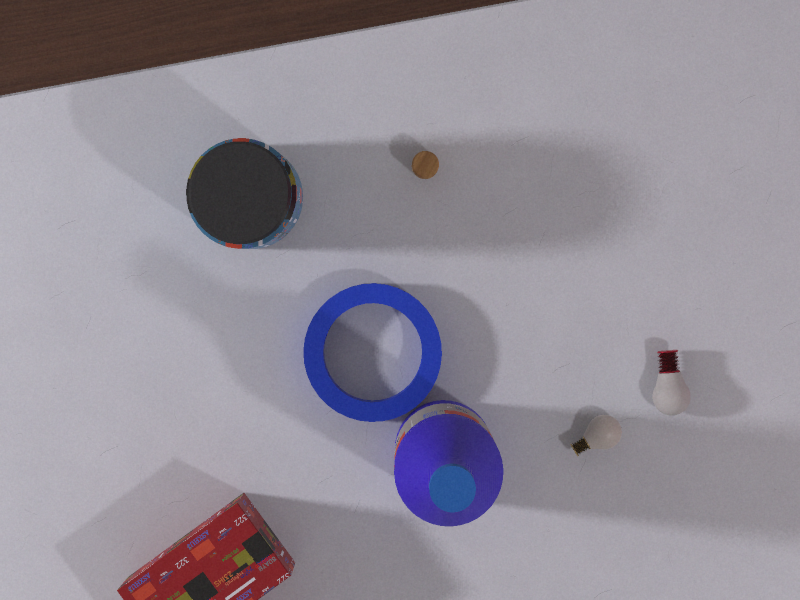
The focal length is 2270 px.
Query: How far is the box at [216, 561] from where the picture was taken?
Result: 1.69 meters
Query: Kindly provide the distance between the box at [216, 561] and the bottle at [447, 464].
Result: 0.29 meters
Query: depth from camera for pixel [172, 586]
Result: 1.69 meters
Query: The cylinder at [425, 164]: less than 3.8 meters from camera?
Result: yep
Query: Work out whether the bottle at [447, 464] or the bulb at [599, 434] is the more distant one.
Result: the bulb
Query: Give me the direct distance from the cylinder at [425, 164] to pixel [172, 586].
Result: 0.37 meters
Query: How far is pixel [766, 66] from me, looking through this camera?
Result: 1.76 meters
